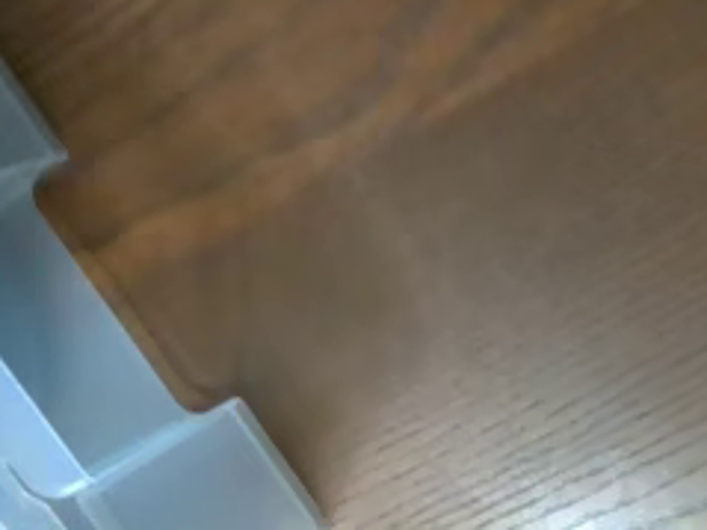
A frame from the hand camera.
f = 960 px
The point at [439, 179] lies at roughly 324 mm from the camera.
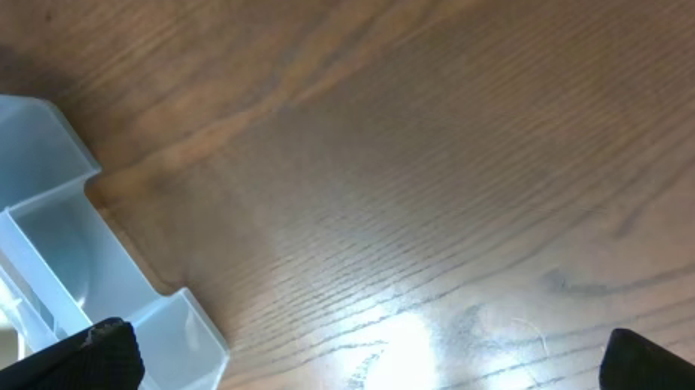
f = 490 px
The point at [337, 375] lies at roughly 359 mm from the camera.
